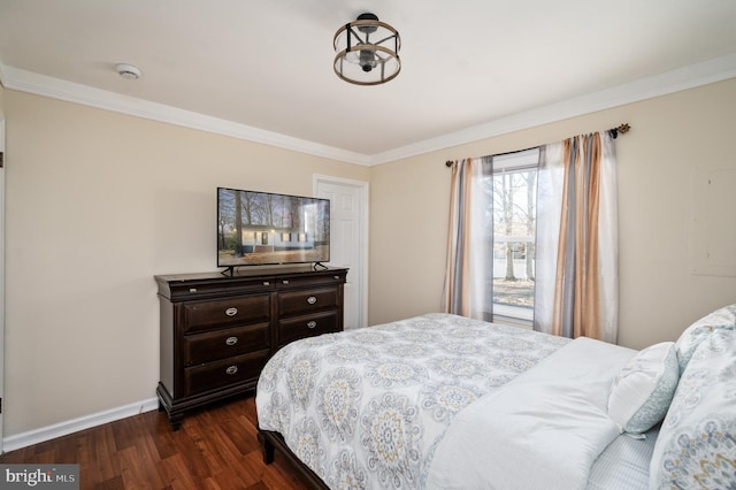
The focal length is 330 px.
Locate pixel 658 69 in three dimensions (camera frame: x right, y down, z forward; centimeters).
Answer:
(193, -116, 216)

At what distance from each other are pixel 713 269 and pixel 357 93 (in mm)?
2670

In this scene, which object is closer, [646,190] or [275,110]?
[646,190]

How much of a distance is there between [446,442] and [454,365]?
0.56 m

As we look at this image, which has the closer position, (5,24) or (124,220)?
(5,24)

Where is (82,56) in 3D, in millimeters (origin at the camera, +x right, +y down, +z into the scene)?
(-1781, -1172, 2029)

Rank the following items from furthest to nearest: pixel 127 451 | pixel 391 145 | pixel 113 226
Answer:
pixel 391 145, pixel 113 226, pixel 127 451

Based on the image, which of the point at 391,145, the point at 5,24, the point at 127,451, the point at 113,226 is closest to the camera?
the point at 5,24

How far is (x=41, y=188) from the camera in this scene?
7.48ft

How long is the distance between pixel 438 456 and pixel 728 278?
7.33ft

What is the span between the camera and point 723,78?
6.67 ft

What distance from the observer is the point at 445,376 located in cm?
150

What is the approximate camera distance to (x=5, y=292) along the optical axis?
214 cm

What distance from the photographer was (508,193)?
3100 millimetres

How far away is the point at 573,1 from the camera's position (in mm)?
1547

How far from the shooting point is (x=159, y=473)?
1918mm

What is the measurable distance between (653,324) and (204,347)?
3.29 metres

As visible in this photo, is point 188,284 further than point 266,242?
No

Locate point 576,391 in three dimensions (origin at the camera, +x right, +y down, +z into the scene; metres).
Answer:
(0.84, 0.59, 1.31)

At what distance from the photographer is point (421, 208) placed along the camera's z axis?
3768 millimetres

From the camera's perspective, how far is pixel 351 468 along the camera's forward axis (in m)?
1.38

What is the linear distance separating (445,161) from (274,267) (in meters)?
2.17

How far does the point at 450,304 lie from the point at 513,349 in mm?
1441
